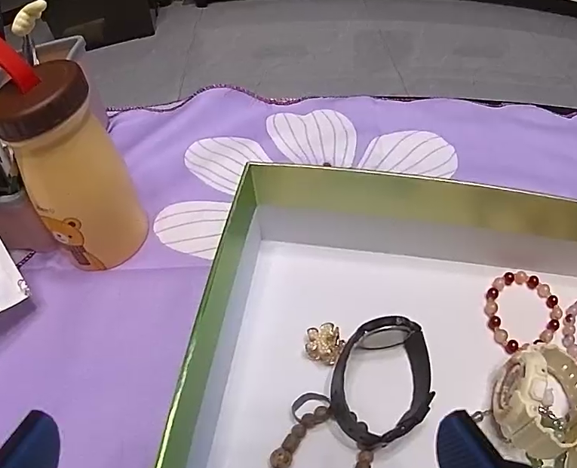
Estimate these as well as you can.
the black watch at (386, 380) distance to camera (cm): 25.2
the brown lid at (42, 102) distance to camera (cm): 21.4
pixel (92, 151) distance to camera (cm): 25.9
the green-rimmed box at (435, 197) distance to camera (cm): 25.9
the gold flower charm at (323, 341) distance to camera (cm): 26.2
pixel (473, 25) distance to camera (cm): 146.9
